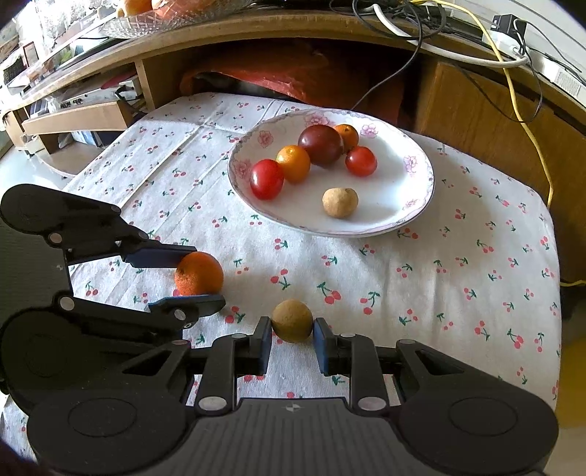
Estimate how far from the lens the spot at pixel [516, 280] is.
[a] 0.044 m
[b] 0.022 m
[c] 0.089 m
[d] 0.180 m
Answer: [d] 0.180 m
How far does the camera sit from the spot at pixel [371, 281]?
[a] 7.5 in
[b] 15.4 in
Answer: [a] 7.5 in
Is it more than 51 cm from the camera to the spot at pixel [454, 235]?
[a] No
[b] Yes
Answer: [a] No
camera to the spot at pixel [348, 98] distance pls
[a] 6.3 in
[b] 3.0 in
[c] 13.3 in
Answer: [c] 13.3 in
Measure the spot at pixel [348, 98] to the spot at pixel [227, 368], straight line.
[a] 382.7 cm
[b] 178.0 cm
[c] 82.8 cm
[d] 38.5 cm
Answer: [d] 38.5 cm
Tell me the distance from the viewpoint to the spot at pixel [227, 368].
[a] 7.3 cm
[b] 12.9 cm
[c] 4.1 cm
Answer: [a] 7.3 cm
